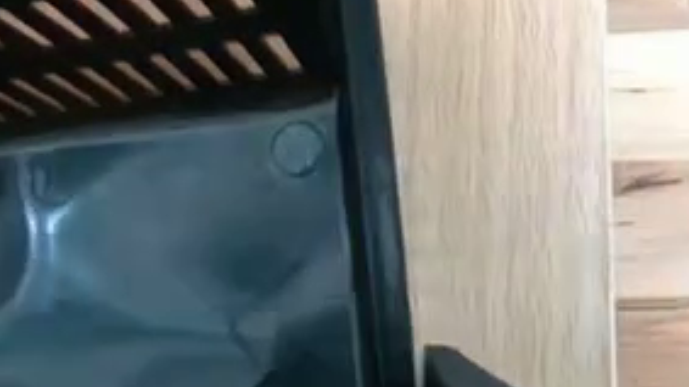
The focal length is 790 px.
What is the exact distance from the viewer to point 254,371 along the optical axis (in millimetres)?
156

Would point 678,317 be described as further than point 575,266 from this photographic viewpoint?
Yes

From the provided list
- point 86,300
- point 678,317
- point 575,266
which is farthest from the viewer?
point 678,317

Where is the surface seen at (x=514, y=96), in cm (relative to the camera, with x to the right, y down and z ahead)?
(3.1, -1.8, 15.0)

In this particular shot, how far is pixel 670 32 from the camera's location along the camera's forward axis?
283 mm

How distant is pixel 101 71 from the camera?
14.5 cm

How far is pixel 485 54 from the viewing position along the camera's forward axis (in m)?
0.151

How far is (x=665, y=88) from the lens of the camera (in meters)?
0.283

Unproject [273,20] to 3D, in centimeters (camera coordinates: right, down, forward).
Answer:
(-1.1, -2.7, 12.5)

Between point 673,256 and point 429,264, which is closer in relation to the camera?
point 429,264

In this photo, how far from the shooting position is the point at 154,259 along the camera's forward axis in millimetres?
162

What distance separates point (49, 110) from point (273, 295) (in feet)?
0.201

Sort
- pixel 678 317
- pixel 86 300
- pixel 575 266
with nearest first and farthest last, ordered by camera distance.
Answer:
pixel 575 266, pixel 86 300, pixel 678 317

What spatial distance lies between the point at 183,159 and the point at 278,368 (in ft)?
0.153

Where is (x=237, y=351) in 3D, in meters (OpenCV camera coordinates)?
(-0.022, 0.032, 0.156)

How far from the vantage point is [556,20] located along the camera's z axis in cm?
14.8

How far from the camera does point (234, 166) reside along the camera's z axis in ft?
0.521

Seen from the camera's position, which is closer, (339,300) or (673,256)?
(339,300)

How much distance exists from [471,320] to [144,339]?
67mm

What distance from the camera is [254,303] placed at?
0.156 m

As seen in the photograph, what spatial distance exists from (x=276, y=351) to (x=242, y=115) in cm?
4.8
